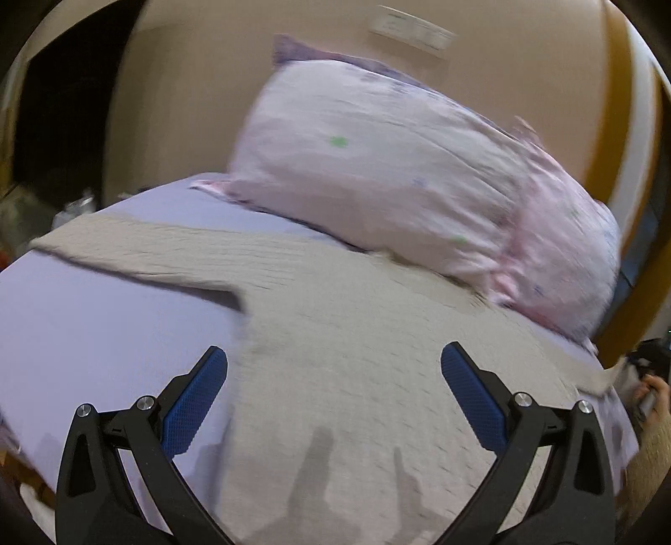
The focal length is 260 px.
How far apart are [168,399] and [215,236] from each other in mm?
257

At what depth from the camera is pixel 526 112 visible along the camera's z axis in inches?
16.10

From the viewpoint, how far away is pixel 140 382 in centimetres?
12.1

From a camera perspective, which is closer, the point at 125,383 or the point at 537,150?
the point at 125,383

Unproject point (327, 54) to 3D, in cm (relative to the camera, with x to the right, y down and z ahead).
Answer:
(-1.5, -44.4, 38.8)

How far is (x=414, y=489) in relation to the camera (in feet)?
0.397

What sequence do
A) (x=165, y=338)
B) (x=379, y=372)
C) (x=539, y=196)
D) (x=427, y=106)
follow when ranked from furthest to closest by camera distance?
(x=539, y=196) → (x=427, y=106) → (x=379, y=372) → (x=165, y=338)

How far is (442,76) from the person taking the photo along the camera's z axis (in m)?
0.412

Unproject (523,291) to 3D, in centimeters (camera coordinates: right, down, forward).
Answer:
(39.3, 3.8, 43.6)

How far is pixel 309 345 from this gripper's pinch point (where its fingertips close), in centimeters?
8.0

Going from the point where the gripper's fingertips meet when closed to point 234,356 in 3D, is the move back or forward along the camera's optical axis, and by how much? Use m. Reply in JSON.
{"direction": "forward", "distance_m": 0.042}

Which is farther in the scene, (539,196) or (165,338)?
(539,196)

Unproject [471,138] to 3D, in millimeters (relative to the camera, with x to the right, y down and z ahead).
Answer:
(239, -235, 364)

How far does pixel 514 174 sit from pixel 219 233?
51.9 cm

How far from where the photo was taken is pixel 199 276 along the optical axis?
0.215 m

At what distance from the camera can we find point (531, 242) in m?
0.422

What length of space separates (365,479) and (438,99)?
0.532m

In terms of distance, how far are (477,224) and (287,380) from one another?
40.0cm

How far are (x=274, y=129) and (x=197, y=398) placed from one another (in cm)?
41.7

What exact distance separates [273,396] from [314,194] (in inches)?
12.02

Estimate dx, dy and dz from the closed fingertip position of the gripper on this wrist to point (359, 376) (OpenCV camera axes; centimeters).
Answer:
(2.0, 4.8, 6.5)

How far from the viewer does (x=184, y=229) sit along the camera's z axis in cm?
27.9

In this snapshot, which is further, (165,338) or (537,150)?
(537,150)

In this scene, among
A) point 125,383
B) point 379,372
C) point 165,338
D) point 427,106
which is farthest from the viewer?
point 427,106

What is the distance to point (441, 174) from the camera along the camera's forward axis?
1.214ft

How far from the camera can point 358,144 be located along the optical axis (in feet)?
1.183

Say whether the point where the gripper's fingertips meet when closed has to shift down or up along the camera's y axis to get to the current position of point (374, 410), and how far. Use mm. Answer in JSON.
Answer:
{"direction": "down", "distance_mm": 67}
